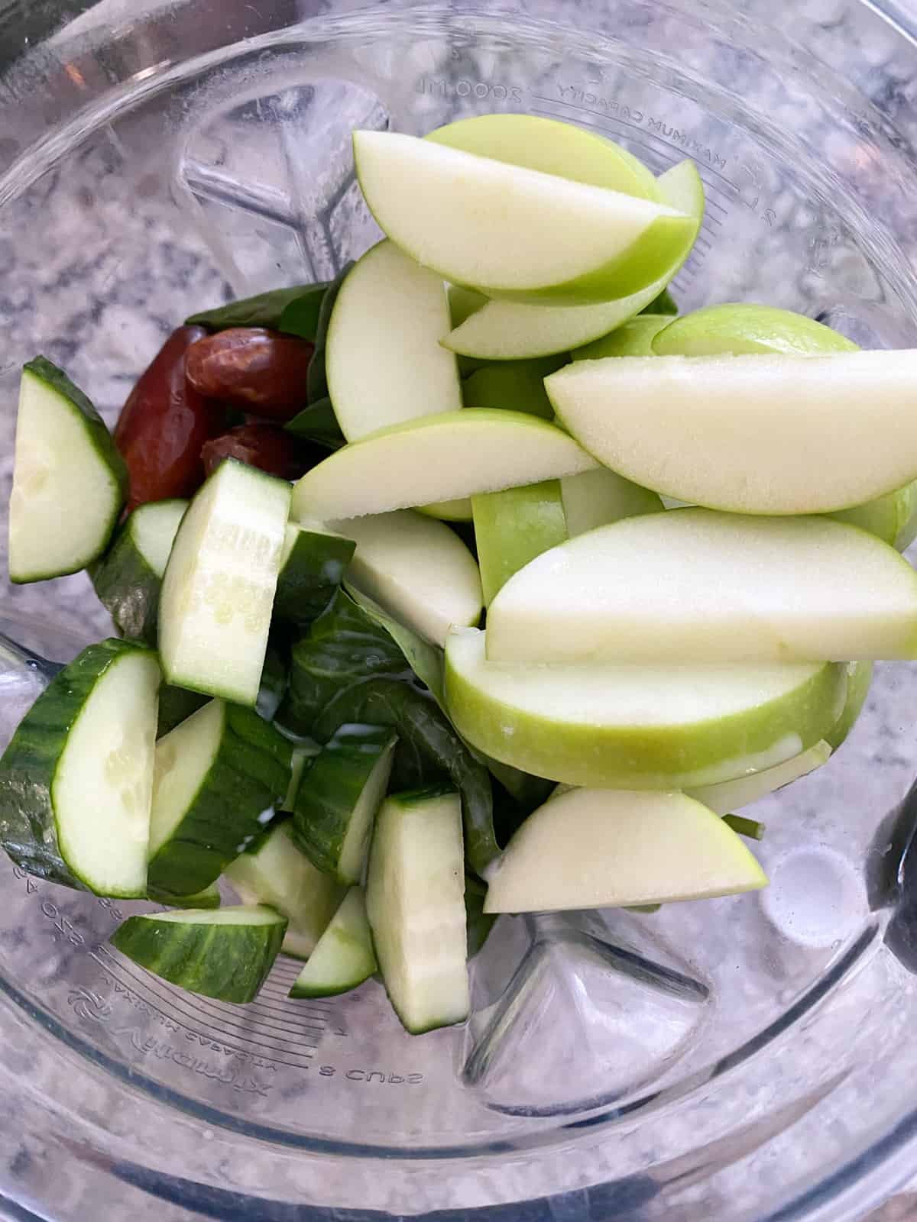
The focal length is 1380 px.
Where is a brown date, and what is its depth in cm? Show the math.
Location: (166, 427)
Edges: (154, 500), (181, 327)
Apparent size = √((181 - 154)² + (500 - 327)²) = 175 px
Real size ≈ 3.6 cm
Depth = focal length · real size / apparent size = 1380 · 3.6 / 175 = 28.4 cm
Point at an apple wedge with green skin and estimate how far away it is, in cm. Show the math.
Location: (639, 716)
Edges: (449, 709), (834, 724)
Apparent size = √((834 - 449)² + (724 - 709)²) = 385 px
Real size ≈ 6.5 cm
Depth = focal length · real size / apparent size = 1380 · 6.5 / 385 = 23.3 cm
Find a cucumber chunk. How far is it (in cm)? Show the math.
Location: (223, 583)
Edges: (203, 690), (244, 466)
Apparent size = √((244 - 203)² + (690 - 466)²) = 228 px
Real size ≈ 4.0 cm
Depth = focal length · real size / apparent size = 1380 · 4.0 / 228 = 24.2 cm
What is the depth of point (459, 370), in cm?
27.4
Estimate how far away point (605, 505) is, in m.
0.258
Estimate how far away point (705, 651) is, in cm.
23.5
